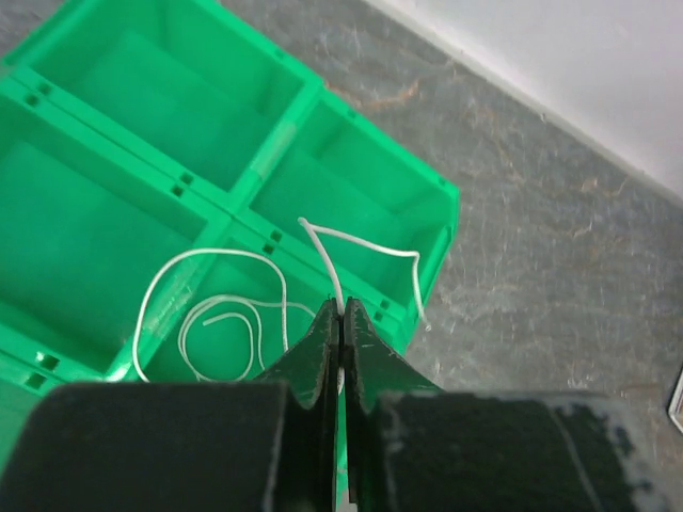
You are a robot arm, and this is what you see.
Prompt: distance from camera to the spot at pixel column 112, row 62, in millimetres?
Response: 319 mm.

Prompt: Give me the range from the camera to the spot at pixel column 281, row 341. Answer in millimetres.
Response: 336 mm.

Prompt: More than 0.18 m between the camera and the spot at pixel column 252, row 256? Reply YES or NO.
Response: YES.

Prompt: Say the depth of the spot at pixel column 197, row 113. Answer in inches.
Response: 13 in.

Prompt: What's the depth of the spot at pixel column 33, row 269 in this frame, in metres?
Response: 0.28 m.

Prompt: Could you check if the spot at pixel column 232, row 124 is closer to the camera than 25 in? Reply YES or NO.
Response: YES.

